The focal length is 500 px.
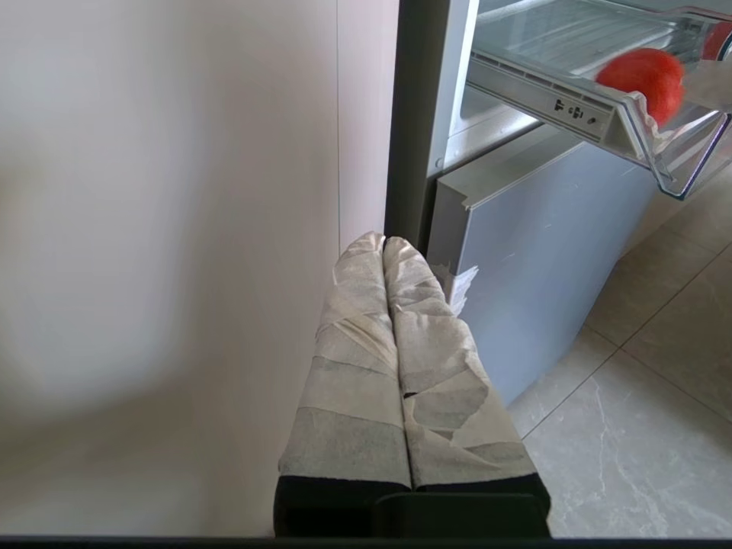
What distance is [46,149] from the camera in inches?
11.02

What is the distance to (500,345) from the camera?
2.832 ft

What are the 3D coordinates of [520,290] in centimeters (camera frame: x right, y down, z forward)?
(23.2, 2.3, 76.4)

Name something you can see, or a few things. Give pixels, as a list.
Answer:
- deeper red apple (720,35)

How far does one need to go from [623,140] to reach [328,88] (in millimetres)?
264

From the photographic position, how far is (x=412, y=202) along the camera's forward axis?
1.870 ft

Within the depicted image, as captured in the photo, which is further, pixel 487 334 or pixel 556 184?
pixel 487 334

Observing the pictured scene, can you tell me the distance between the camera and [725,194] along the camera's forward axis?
1.924 m

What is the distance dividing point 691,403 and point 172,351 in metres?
1.343

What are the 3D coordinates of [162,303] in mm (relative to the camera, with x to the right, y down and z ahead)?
(-171, 24, 409)

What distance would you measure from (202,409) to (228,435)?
0.087 metres

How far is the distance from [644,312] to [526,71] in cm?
126.5

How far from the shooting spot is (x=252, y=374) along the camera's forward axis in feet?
1.847

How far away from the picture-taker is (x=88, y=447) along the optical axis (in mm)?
444

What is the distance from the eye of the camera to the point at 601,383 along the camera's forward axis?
1.328 meters

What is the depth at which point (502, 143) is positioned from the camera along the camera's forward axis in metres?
0.607

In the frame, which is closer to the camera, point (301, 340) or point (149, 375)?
point (149, 375)

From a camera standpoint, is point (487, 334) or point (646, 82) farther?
point (487, 334)
